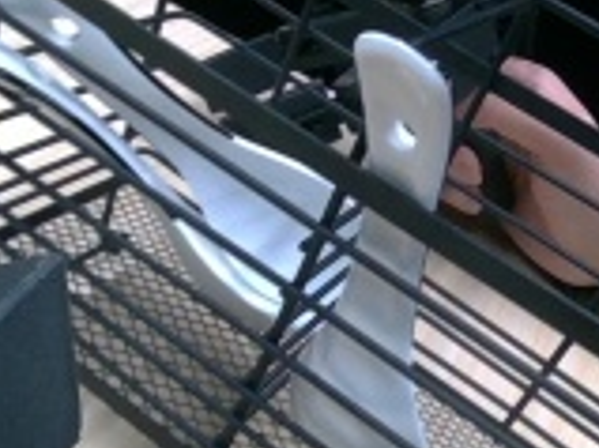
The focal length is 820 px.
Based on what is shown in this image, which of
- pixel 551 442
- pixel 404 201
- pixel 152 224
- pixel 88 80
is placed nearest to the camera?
pixel 404 201

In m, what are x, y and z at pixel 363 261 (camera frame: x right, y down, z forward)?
(0.012, 0.007, 0.154)

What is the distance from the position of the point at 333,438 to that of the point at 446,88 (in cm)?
9.0

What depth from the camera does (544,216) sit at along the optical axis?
365 millimetres

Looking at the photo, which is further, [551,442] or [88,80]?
[551,442]

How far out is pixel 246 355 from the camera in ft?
0.89

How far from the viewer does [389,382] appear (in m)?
0.17

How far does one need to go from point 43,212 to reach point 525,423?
17.6 cm

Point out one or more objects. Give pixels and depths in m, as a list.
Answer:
- white flat handle (401,141): 0.140 m

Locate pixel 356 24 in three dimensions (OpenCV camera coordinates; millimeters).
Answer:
(24, -83, 340)

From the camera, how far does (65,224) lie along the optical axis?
0.30 metres

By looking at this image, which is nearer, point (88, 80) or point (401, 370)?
point (401, 370)

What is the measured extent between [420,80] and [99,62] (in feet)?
0.29

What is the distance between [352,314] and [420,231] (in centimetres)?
2.9

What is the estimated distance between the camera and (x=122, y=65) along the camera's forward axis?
0.606ft

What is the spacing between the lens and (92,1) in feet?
0.54

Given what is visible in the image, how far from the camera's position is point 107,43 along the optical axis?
18.5cm

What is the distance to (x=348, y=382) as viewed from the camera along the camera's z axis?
0.17m
